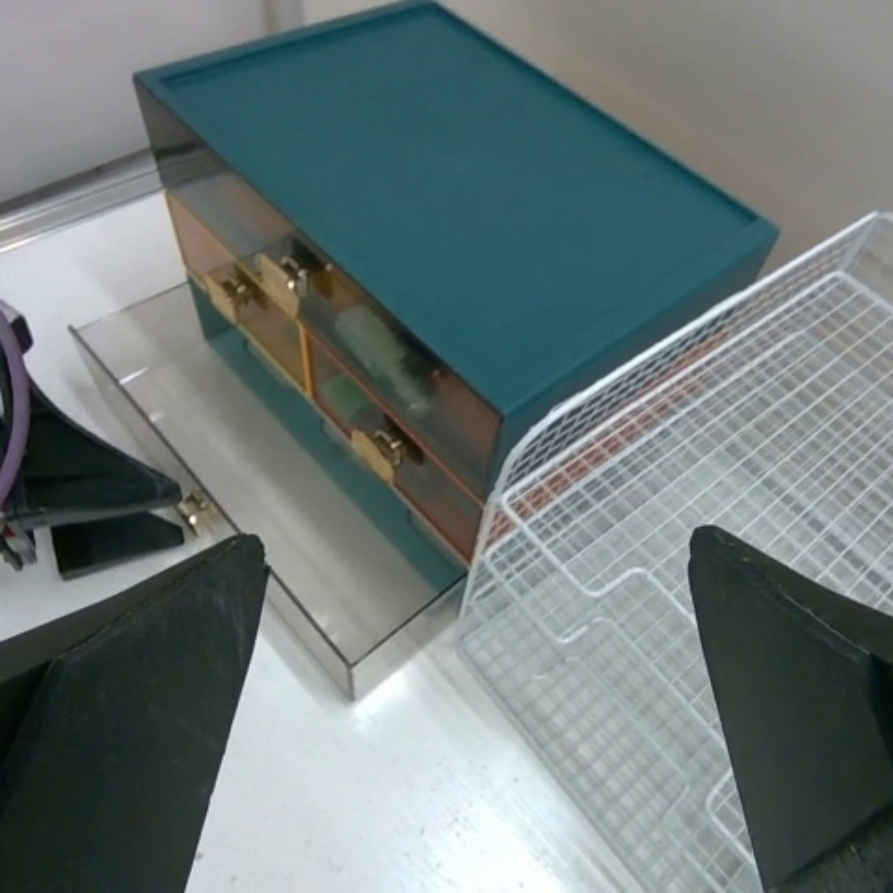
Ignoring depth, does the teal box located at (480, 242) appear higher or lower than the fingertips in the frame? Higher.
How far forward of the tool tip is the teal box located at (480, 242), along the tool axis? Around 25.4 cm.
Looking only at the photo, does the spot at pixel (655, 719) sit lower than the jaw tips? Yes.
